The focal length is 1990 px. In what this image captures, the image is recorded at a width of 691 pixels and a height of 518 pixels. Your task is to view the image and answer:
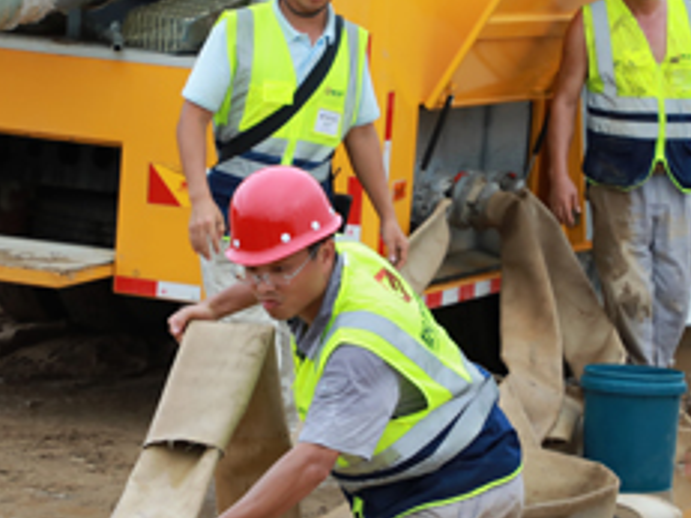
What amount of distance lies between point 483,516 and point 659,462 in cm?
282

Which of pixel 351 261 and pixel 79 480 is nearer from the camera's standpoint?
pixel 351 261

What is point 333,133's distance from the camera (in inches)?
245

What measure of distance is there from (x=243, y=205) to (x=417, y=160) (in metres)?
3.33

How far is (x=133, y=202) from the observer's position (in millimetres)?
7209

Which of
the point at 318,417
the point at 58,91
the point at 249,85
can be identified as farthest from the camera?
the point at 58,91

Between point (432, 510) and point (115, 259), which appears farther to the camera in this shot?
point (115, 259)

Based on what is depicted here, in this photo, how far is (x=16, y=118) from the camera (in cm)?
731

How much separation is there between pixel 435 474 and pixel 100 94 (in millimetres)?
3200

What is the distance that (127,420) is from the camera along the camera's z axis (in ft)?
25.5

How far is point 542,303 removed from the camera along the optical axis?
24.7ft

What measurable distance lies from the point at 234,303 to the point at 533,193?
138 inches

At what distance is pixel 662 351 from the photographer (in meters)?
8.10

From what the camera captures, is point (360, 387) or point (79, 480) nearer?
point (360, 387)

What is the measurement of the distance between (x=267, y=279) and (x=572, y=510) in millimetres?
2596

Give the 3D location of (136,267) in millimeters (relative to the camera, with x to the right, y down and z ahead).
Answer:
(-770, 33, 7292)

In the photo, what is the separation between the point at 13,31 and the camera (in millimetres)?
7524

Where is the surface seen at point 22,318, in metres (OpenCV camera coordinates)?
(-1.50, 0.28, 9.20)

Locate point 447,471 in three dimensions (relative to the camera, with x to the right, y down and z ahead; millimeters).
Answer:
(224, 469, 4400)

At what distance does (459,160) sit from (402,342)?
11.7ft

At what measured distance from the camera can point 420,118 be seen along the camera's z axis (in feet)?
24.0

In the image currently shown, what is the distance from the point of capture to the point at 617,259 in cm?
786

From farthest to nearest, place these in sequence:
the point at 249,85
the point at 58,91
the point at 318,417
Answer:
the point at 58,91 > the point at 249,85 > the point at 318,417
